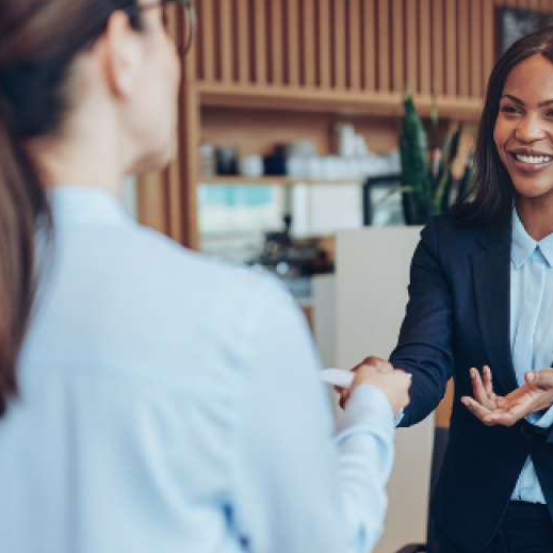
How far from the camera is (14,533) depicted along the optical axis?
26.6 inches

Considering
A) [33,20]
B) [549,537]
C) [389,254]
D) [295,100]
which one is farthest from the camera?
[295,100]

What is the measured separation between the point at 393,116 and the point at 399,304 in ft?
13.0

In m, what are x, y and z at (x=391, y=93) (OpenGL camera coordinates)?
(0.79, 1.25, -6.65)

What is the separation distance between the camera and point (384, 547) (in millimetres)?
3448

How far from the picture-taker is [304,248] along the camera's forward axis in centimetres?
620

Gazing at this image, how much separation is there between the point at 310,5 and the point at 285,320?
19.1 ft

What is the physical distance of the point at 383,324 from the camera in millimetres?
3384

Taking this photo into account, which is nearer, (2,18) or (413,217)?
(2,18)

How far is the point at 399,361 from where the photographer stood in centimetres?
168

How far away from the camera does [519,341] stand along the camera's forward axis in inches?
65.8

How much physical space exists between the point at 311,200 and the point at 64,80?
6.02m

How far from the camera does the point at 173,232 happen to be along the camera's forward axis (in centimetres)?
567

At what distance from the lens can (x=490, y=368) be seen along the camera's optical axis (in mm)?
1663

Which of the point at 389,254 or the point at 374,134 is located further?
the point at 374,134

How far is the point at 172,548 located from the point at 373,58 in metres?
6.19

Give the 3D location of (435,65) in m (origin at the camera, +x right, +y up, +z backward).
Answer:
(1.13, 1.50, -6.96)

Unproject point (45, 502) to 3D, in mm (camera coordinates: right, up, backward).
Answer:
(-162, -158, -670)

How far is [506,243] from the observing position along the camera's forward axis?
1.73 meters

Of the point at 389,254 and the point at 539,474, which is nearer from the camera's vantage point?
the point at 539,474

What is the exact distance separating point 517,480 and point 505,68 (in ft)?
2.36

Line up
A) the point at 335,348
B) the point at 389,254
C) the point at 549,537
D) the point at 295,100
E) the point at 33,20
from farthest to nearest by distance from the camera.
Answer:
the point at 295,100 > the point at 335,348 > the point at 389,254 > the point at 549,537 > the point at 33,20

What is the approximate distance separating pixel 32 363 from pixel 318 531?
25 cm
